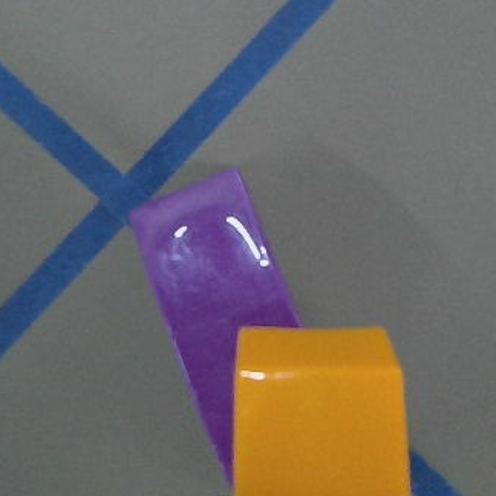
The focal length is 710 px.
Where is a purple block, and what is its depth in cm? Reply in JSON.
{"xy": [208, 276], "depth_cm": 17.1}
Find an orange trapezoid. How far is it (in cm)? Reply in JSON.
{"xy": [319, 421], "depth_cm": 13.9}
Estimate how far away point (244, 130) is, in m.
0.204
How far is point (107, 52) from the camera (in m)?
0.204
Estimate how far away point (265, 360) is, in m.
0.143
